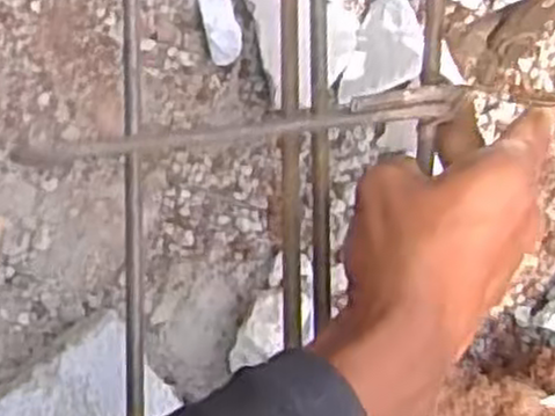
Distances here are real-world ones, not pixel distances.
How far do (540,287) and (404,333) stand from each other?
27.2cm

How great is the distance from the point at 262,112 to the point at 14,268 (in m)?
0.164

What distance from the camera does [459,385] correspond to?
478 mm

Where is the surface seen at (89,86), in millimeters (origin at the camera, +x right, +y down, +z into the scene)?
(-104, -68, 490)

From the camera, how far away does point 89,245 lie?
1.603 feet

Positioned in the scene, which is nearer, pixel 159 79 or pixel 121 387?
pixel 121 387

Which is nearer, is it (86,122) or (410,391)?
(410,391)

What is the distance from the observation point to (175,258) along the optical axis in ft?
1.636

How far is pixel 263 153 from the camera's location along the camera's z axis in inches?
20.41

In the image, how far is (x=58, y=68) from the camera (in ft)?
1.608

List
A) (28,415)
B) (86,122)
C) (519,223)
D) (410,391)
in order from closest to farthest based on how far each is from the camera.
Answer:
(410,391) → (519,223) → (28,415) → (86,122)

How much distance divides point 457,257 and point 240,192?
0.206 meters

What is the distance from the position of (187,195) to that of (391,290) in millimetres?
206

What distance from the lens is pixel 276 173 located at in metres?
0.519

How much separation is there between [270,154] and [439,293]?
220mm

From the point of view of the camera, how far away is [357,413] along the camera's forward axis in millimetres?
298

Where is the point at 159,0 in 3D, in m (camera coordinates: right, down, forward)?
(-0.067, -0.118, 0.502)

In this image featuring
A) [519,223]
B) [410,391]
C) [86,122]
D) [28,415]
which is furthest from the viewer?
[86,122]

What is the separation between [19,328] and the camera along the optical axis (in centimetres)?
47.3

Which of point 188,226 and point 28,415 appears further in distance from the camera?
point 188,226

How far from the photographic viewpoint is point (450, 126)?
392 mm

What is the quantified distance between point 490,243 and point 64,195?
0.808ft

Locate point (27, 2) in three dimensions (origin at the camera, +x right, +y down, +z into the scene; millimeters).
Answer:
(-140, -115, 494)
